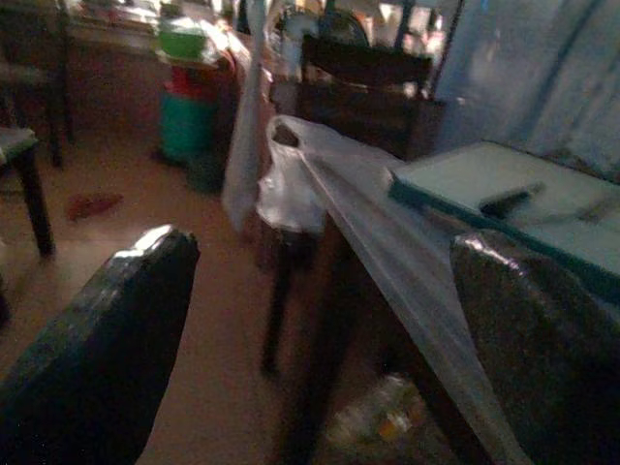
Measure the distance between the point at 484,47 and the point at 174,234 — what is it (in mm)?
1185

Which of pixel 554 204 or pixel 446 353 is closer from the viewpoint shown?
pixel 446 353

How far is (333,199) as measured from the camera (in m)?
0.40

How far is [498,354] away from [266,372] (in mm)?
1049

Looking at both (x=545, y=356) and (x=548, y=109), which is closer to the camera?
(x=545, y=356)

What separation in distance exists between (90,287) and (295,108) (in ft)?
3.48

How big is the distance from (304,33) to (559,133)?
2.270ft

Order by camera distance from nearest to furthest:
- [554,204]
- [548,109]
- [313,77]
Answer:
1. [554,204]
2. [548,109]
3. [313,77]

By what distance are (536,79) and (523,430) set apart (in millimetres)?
965

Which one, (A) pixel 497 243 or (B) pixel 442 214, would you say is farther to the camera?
(B) pixel 442 214

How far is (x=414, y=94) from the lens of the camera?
1.06 meters

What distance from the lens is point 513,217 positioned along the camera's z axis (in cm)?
37.9

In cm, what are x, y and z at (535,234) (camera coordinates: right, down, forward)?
(20.4, 0.8, 35.2)

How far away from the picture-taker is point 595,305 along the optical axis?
0.07 m

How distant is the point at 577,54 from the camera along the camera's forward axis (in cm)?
77.9

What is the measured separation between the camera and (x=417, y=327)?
24.5cm

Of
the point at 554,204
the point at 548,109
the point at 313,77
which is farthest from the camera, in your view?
the point at 313,77

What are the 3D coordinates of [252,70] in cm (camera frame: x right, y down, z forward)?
(-17.6, -48.5, 121.7)

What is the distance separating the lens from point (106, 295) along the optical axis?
0.07 meters

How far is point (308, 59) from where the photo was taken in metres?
1.03

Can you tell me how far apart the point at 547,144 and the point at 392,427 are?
69.2 centimetres

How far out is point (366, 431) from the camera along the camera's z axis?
87.1cm

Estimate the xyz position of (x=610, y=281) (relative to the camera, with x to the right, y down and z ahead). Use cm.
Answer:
(24.2, 4.4, 31.2)
